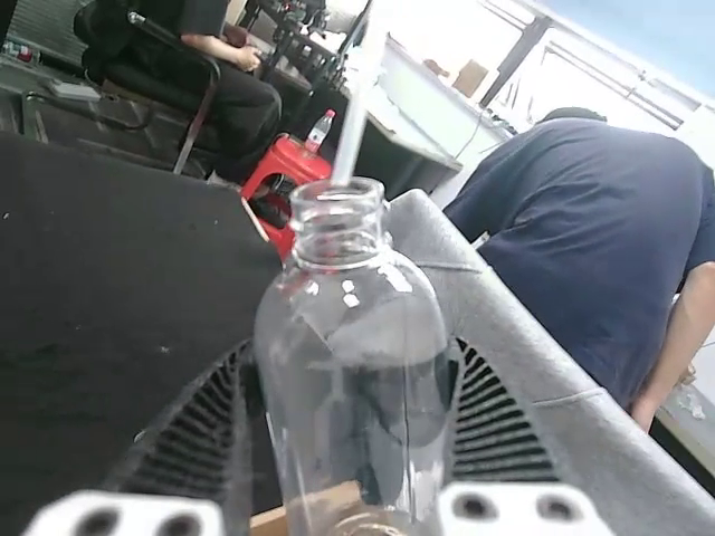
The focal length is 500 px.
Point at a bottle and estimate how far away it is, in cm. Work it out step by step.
Pixel: (318, 133)
Endpoints: (308, 150), (332, 110)
Size in the image = sqrt((332 - 308)**2 + (150 - 110)**2) = 47 px
Real size ~ 13.9 cm
Distance from the camera = focal length * real size / size in the image = 500 * 13.9 / 47 = 147.9 cm
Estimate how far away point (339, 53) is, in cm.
157.1
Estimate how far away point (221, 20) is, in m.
1.360
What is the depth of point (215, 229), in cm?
69.8
